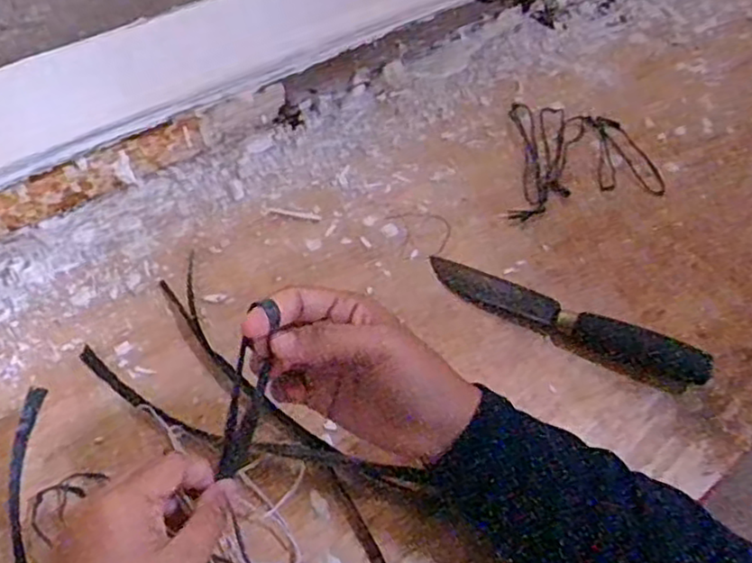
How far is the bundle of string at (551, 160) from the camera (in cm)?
65.0
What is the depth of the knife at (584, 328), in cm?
53.3
